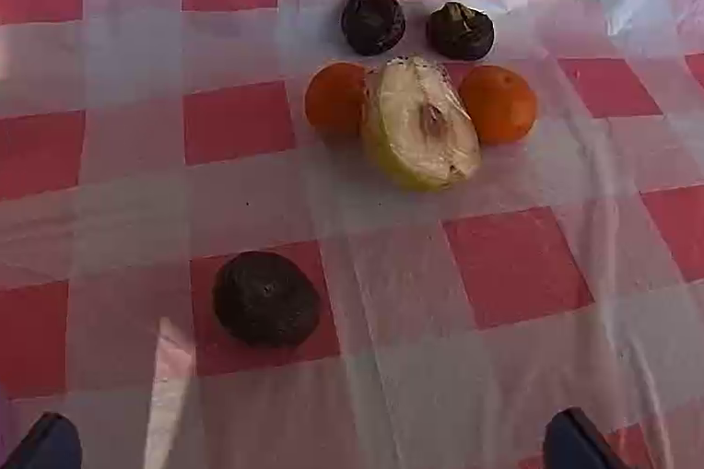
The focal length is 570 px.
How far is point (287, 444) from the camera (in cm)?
19.5
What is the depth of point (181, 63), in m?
0.300
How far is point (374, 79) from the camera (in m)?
0.227
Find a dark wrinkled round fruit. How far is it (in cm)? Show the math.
Pixel: (266, 297)
Edge pixels: (211, 300), (322, 300)
Size in pixels = 322 - 211 = 111 px
Actual size: about 4.1 cm
Depth = focal length * actual size / size in pixels = 570 * 4.1 / 111 = 21.1 cm
